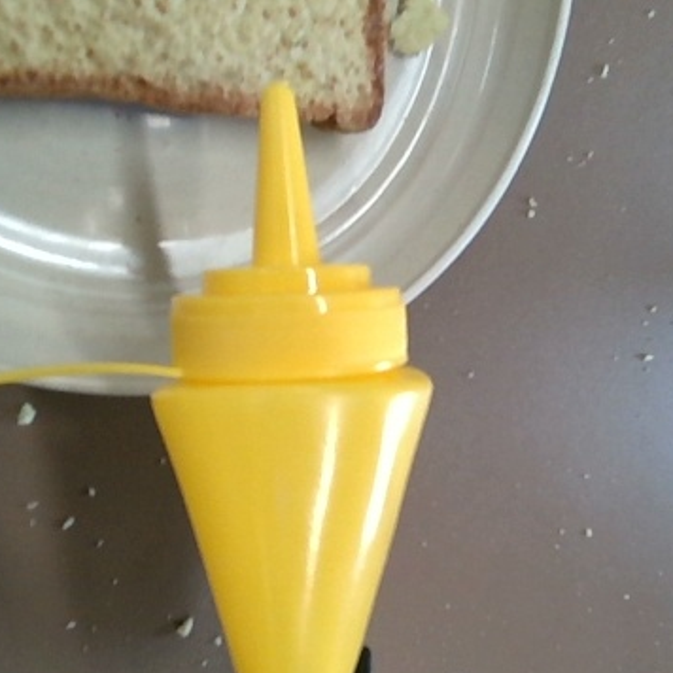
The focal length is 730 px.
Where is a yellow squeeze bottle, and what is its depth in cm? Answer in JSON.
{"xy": [293, 416], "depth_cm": 10.4}
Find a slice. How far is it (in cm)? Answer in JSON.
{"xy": [167, 38], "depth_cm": 14.2}
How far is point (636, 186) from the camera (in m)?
0.239
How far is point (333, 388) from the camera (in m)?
0.106
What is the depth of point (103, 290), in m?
0.158
